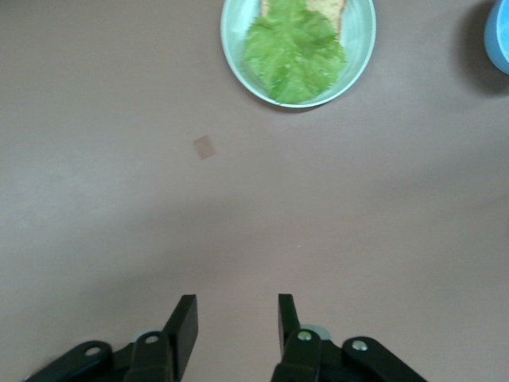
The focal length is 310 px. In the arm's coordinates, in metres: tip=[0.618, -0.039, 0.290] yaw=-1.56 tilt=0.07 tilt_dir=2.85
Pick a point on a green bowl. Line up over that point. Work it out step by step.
Green bowl: at (239, 12)
Going straight down, the gripper lands at: (254, 206)
Offset right in the picture ≈ -0.013 m
Offset up in the picture ≈ 0.262 m
Picture right, in the arm's axes = (cos(yaw), sin(yaw)) = (cos(-1.56), sin(-1.56)) = (0.011, -1.000)
Picture up, in the arm's axes = (-sin(yaw), cos(yaw)) = (1.000, 0.011)
Move = offset right · picture right + offset up · picture up = -0.013 · (0.011, -1.000) + 0.262 · (1.000, 0.011) = (0.262, 0.016) m
Goal = tip + move = (0.618, -0.039) + (0.262, 0.016) = (0.880, -0.023) m
Length of the move = √(0.262² + 0.016²) = 0.262 m
Lined up to begin with (within 0.02 m)? 0.262 ≥ 0.02, so no
